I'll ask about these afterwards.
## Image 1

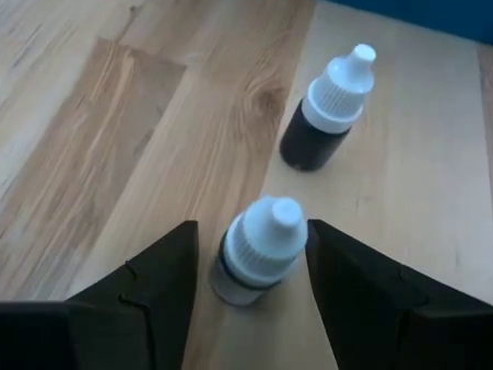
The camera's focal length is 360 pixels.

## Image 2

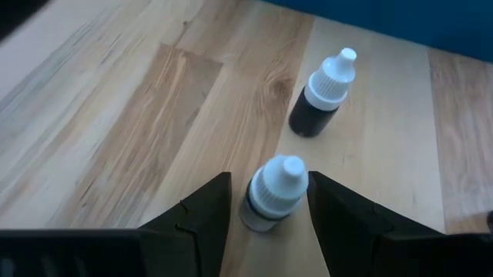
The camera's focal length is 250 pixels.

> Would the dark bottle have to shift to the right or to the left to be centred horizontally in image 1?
left
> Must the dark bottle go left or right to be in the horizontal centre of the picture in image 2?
left
